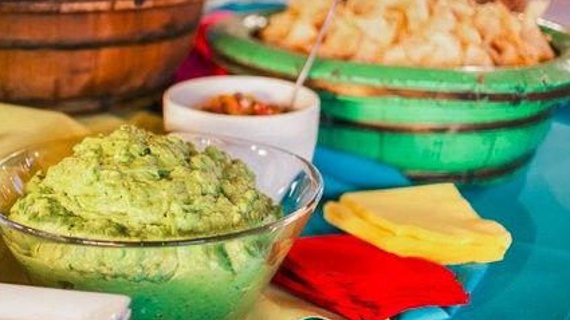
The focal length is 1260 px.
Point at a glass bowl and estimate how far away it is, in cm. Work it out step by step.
Location: (175, 268)
Opposite edges: (3, 238), (287, 249)
Apparent span = √((287 - 3)² + (249 - 238)²) = 284 px
Physical span ≈ 21.8 cm
Depth = focal length × physical span / apparent span = 1260 × 21.8 / 284 = 96.7 cm
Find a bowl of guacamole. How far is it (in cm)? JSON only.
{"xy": [156, 222], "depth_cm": 96.6}
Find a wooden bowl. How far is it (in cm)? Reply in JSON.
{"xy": [71, 23], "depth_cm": 121.0}
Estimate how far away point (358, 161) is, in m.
1.353
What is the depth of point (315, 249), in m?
1.164
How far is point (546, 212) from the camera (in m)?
1.305
